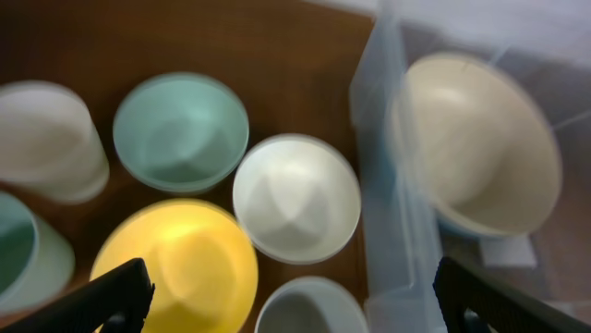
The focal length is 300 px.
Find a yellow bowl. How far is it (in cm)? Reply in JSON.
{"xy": [183, 234], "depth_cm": 27.7}
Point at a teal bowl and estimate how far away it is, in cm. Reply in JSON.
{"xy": [181, 118], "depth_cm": 33.3}
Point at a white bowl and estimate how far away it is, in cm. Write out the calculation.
Location: (296, 195)
Endpoints: (296, 135), (296, 263)
Size in the image = 263 - 135 = 128 px
Physical size ≈ 12.5 cm
Distance from the camera = focal length * physical size / size in the image = 300 * 12.5 / 128 = 29.3 cm
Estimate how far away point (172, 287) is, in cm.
26.0
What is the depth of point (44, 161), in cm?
23.9
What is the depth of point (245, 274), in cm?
26.5
